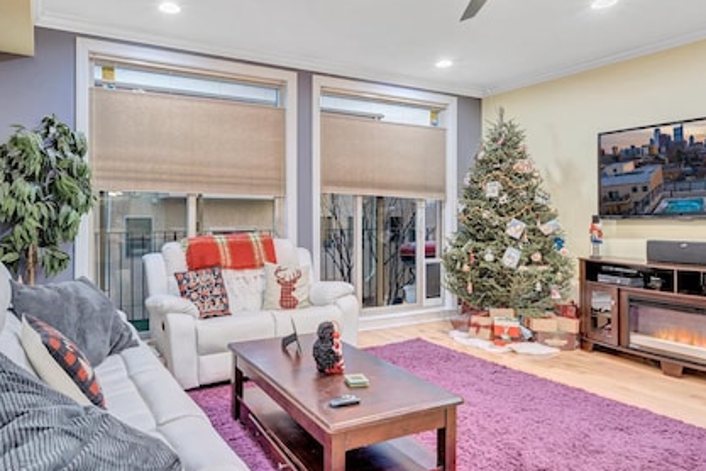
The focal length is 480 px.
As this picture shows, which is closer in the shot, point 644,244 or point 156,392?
point 156,392

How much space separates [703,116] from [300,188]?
11.0 feet

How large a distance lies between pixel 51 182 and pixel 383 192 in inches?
127

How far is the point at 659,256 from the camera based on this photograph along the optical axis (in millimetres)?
4140

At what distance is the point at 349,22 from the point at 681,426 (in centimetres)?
334

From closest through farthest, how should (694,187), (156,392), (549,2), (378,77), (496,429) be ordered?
(156,392) → (496,429) → (549,2) → (694,187) → (378,77)

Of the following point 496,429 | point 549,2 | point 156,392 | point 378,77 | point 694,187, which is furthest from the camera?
point 378,77

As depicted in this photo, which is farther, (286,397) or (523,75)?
(523,75)

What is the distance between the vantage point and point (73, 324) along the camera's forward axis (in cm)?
219

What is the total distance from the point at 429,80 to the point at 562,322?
281 centimetres

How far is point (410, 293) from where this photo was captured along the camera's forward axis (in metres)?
5.64

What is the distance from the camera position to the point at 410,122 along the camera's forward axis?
18.3 ft

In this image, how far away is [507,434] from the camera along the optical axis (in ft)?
8.74

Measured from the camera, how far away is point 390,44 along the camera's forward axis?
422 centimetres

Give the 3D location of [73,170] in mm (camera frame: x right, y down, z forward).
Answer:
(-1977, -460, 3137)

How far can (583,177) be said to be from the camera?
507cm

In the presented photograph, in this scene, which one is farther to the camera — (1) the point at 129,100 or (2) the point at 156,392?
(1) the point at 129,100

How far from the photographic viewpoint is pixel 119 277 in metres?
3.88

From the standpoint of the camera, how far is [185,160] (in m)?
3.97

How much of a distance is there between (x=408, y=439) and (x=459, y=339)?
8.12ft

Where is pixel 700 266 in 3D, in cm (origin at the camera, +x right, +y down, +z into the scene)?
(249, 23, 386)

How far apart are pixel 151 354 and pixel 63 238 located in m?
1.31

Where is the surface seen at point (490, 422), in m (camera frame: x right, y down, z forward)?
(0.74, 1.04, 2.80)
